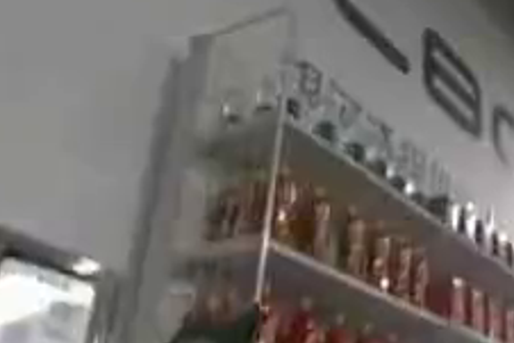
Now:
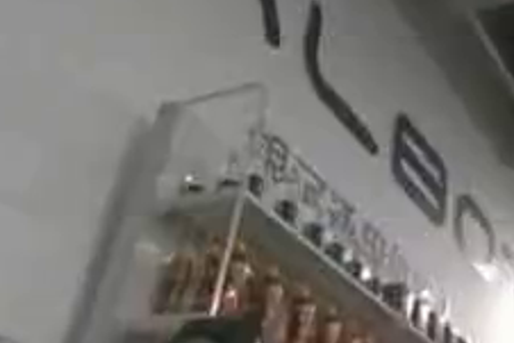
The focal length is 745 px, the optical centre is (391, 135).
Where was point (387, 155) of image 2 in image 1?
[419, 72]
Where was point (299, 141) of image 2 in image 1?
[330, 66]
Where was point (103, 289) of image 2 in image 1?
[158, 222]
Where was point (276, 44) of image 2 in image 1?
out of view
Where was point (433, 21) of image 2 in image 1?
out of view
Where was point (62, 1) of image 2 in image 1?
out of view
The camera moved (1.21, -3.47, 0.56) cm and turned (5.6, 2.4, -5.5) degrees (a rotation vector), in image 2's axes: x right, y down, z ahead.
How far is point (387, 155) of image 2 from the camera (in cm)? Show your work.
Match in image 1: (419, 72)
Lens distortion: small
Without the rotation = (419, 72) rotated by (-5.6, -2.4, 5.5) degrees = (390, 146)
Shift in y = 146 - 155 = -9 px, too small to triangulate
Depth by eye ~ 304.7 cm
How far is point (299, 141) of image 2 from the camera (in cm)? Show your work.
Match in image 1: (330, 66)
Lens distortion: small
Without the rotation = (330, 66) rotated by (-5.6, -2.4, 5.5) degrees = (302, 132)
Shift in y = 132 - 141 = -9 px, too small to triangulate
Depth by eye ~ 250.7 cm
